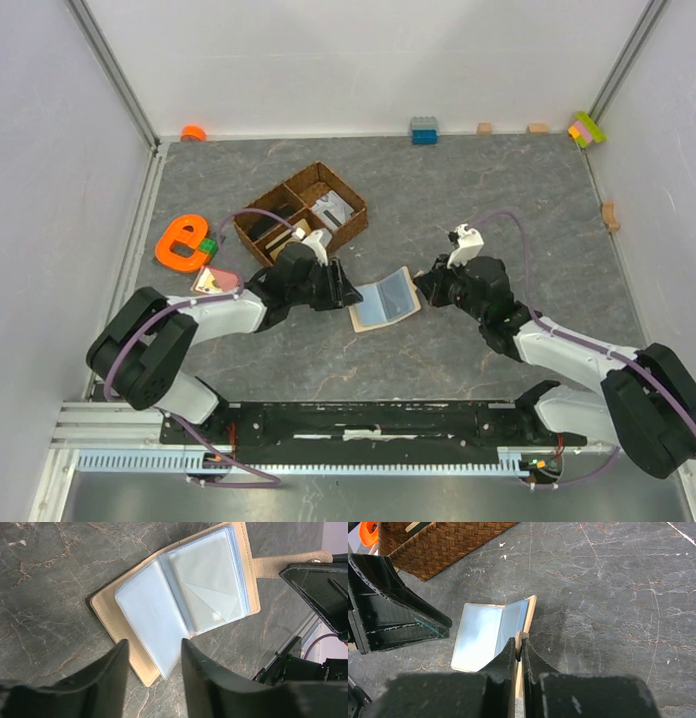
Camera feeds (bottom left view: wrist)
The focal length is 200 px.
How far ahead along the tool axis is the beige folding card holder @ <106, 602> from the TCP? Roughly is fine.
approx. 3cm

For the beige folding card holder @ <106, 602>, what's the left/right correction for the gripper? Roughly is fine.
4cm left

